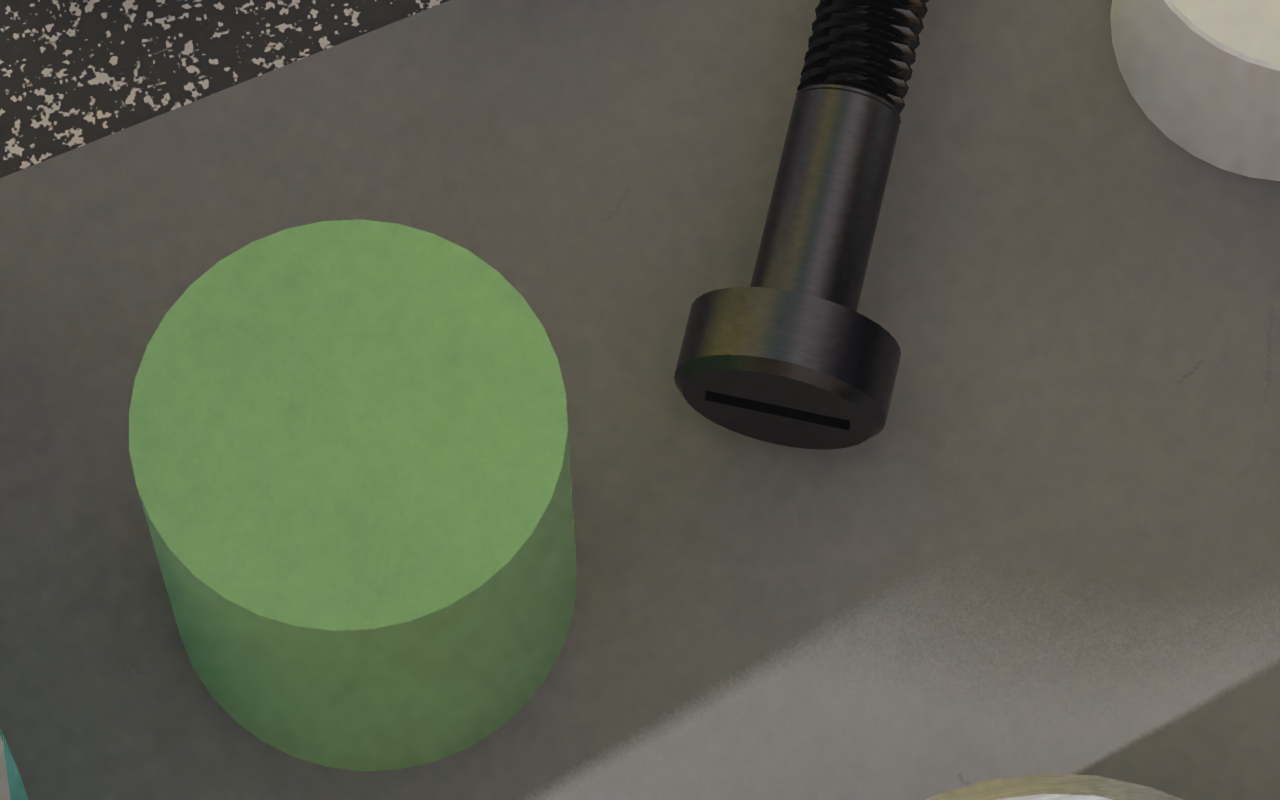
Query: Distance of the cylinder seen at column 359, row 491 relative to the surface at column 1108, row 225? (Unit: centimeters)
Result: about 13.7 cm
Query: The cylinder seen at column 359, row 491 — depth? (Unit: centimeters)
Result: about 67.3 cm
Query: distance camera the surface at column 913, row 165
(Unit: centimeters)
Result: about 75.7 cm
